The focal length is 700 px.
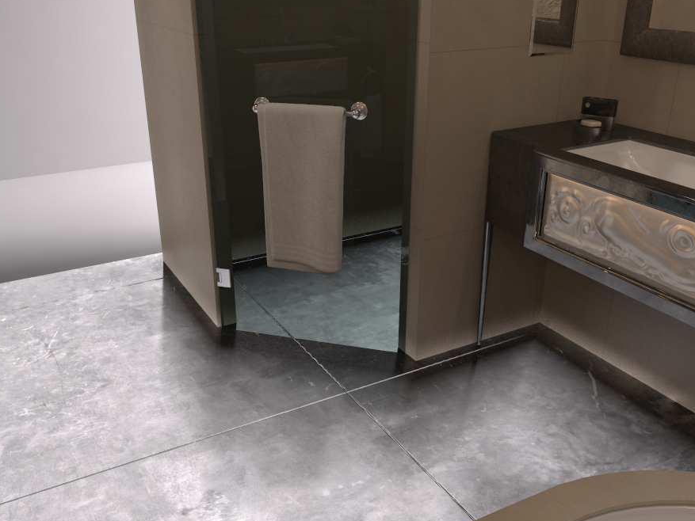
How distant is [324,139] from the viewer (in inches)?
93.2

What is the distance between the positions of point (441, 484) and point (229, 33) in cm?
444

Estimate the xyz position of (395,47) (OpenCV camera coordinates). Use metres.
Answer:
(0.37, -1.63, 5.37)

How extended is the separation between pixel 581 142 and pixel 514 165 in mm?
225

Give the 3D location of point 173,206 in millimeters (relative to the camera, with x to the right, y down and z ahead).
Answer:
(-787, -245, 3174)

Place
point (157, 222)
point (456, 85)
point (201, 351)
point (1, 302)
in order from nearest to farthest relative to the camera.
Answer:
point (456, 85) < point (201, 351) < point (1, 302) < point (157, 222)

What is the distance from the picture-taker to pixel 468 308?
272 cm

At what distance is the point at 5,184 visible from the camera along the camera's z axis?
4774 mm

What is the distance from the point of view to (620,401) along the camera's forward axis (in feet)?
7.99

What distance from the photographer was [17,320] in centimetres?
298

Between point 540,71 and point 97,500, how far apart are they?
6.56 feet

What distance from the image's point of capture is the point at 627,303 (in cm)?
253

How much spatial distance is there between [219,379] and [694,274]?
1.60 meters

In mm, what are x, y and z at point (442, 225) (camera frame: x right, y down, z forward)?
(339, -126, 2507)

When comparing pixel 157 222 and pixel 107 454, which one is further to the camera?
pixel 157 222

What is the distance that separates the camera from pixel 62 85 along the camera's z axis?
15.9 feet

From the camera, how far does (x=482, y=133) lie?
2.45 metres

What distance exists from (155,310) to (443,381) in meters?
1.31

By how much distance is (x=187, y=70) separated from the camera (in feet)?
8.53

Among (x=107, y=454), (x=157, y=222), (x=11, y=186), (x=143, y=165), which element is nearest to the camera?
(x=107, y=454)

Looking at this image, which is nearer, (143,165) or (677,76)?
(677,76)

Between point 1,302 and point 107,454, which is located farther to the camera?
point 1,302

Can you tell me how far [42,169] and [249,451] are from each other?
357 centimetres
